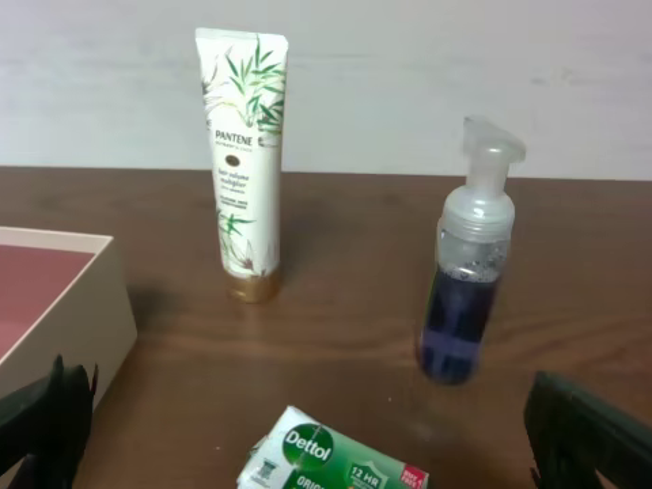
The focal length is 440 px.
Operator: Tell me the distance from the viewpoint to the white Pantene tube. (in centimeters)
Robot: 31.5
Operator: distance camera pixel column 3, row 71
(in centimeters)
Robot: 53.5
